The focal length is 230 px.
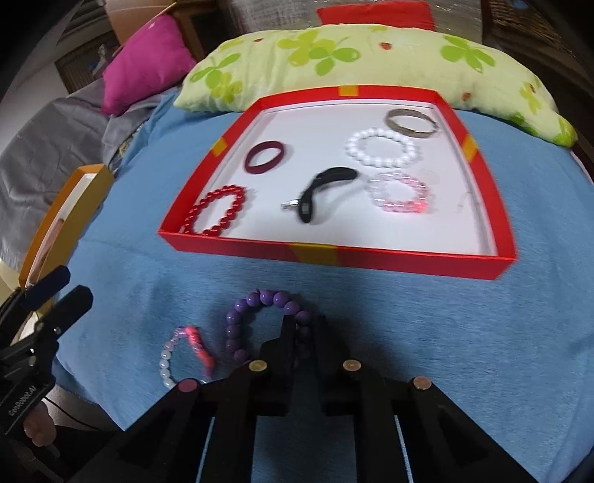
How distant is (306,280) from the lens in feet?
0.479

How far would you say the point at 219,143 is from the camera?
0.748 feet

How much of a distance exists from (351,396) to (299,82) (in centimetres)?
39.5

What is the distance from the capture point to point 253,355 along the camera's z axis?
0.129 m

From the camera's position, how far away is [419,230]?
143mm

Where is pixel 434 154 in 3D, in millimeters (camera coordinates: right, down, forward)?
(130, -105, 177)

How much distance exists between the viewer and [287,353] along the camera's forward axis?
8.6 centimetres

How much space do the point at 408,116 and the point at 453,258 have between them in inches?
8.54

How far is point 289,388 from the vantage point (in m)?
0.071

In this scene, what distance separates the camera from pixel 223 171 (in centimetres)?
23.0

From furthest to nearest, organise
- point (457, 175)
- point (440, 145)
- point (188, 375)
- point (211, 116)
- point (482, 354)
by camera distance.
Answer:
1. point (211, 116)
2. point (440, 145)
3. point (457, 175)
4. point (188, 375)
5. point (482, 354)

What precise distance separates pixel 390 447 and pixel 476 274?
0.121 metres

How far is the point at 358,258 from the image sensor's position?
12.8 cm

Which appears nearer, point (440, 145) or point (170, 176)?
point (440, 145)

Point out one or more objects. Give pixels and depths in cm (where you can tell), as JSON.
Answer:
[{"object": "purple bead bracelet", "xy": [256, 320]}, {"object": "red tray", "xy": [371, 258], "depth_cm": 12.5}]

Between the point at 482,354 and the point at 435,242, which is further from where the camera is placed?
the point at 435,242

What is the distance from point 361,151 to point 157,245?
0.724 ft

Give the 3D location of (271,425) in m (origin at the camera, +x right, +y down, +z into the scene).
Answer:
(-0.017, 0.095, 0.106)
